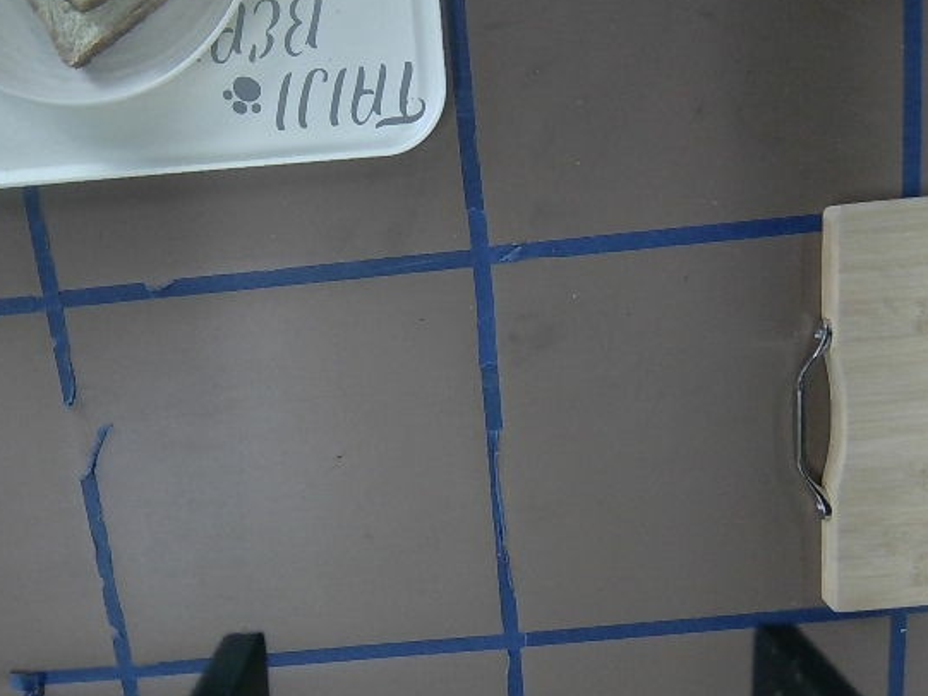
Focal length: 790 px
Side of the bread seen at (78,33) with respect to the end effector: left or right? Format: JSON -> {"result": "left"}
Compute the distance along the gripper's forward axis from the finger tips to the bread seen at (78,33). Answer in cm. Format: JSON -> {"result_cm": 25.9}
